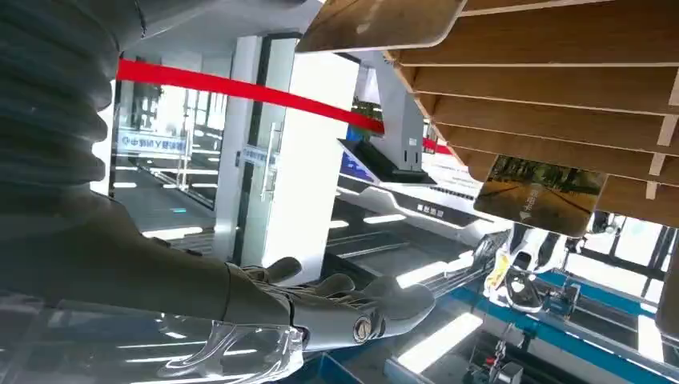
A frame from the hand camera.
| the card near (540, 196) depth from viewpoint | 179 mm |
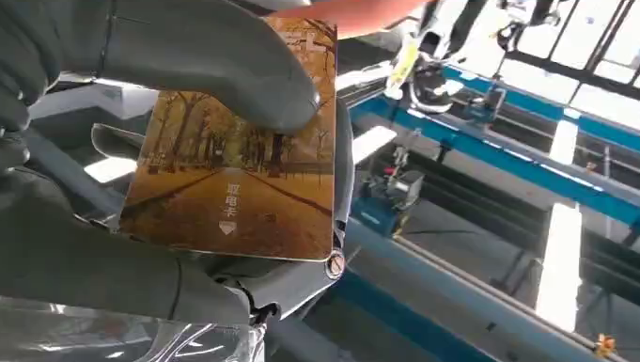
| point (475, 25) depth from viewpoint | 1685 mm |
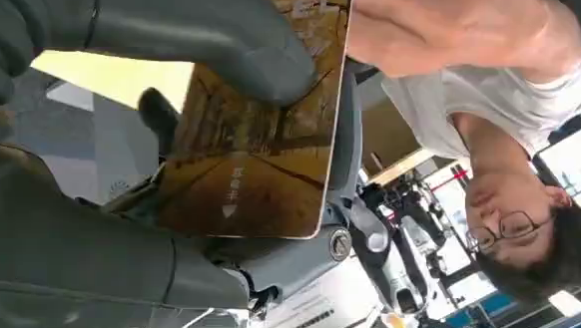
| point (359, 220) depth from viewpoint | 1973 mm |
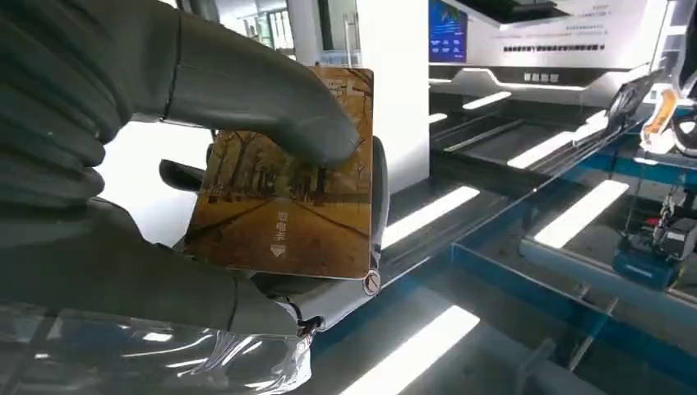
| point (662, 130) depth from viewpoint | 1759 mm |
